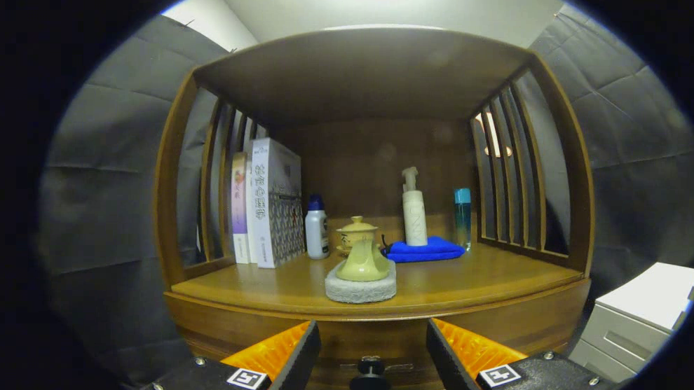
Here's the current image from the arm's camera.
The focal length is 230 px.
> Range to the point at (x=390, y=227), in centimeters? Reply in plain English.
The distance between the lens and the point at (x=390, y=227) is 54.8 cm.
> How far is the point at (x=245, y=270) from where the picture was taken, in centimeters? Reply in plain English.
In camera coordinates, the point at (x=245, y=270) has a depth of 33.7 cm.
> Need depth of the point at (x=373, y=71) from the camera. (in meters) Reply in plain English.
Relative to the camera, the point at (x=373, y=71) sits at a depth of 0.352 m.
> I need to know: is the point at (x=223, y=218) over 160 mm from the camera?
Yes
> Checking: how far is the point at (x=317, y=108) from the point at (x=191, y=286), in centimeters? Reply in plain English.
Measured point to point, the point at (x=317, y=108) and the point at (x=191, y=286) are 47.5 cm apart.
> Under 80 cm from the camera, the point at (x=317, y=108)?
Yes
